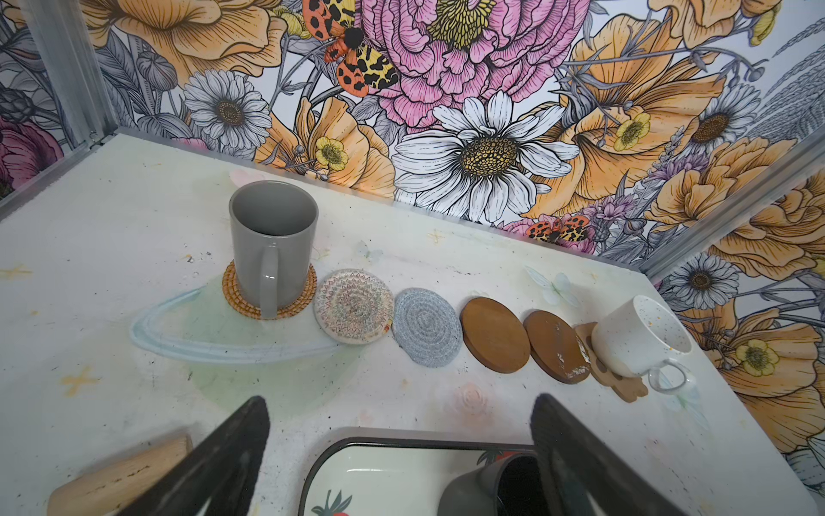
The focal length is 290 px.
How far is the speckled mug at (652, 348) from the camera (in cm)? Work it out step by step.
Real size ≈ 11.7 cm
Edge pixels: (619, 375), (682, 324)
Size in the image = √((682 − 619)² + (375 − 324)²) = 81 px
Distance from the camera = focal length × real size ÷ size in the image = 290 × 11.7 ÷ 81 = 41.9 cm
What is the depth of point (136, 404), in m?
0.248
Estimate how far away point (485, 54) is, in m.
0.431
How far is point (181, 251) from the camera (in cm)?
35.2
